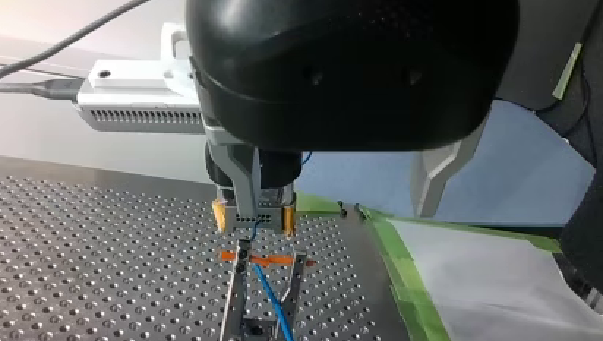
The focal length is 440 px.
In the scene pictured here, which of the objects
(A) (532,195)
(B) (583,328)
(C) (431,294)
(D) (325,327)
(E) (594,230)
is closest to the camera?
(D) (325,327)

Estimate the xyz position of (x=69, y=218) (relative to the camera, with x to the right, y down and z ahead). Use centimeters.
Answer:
(-25.7, 5.4, 49.5)

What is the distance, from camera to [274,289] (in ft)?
1.460

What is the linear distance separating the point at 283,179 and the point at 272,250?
21.3 centimetres

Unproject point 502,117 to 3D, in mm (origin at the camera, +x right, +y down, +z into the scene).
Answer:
(468, -122, 1041)

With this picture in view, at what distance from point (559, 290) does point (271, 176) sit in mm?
507

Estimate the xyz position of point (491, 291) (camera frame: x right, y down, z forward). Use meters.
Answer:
(0.230, 0.148, 0.538)

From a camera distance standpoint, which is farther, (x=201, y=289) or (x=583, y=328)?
(x=583, y=328)

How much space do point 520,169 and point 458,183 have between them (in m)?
0.157

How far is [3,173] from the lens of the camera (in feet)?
1.864

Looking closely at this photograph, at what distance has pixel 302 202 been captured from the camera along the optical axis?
2.150 feet

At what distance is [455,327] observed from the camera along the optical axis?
44.7 cm

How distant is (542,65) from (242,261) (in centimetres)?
108.7

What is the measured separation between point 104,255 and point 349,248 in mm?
280

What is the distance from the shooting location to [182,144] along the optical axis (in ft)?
3.662

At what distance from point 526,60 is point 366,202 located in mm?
620

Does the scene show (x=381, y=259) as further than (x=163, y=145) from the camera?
No

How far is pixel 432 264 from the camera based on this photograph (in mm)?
566

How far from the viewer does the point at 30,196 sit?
0.525m

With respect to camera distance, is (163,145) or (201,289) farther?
(163,145)

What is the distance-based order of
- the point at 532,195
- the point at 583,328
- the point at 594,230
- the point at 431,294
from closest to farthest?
1. the point at 431,294
2. the point at 583,328
3. the point at 594,230
4. the point at 532,195

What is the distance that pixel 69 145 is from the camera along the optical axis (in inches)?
42.45

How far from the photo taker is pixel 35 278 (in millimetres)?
392
